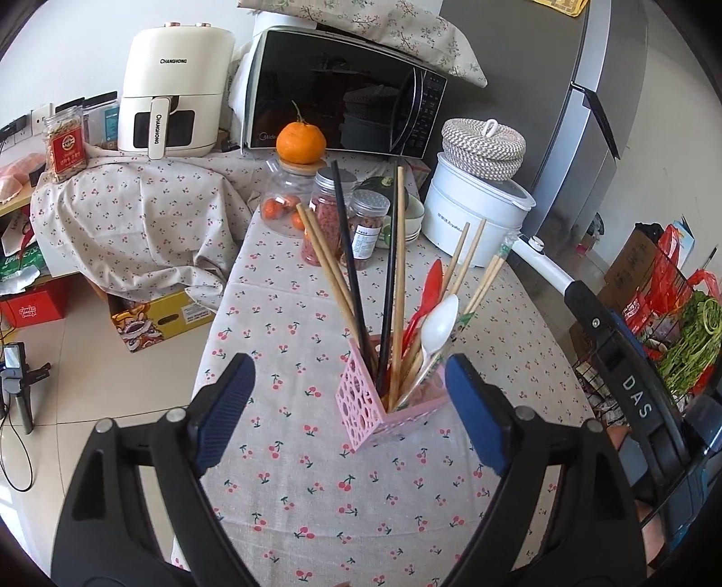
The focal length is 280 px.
If I'm looking through this camera, how far away is the spot at (x=219, y=288)? Tell me briefly.
Answer: Estimated at 0.573 m.
In this picture, how far from the camera is the spot at (x=435, y=423)? Tell me briefly.
Answer: Around 0.276 m.
camera to the spot at (x=242, y=351) distance pls
Tell me briefly.
Answer: 0.295 m, roughly.
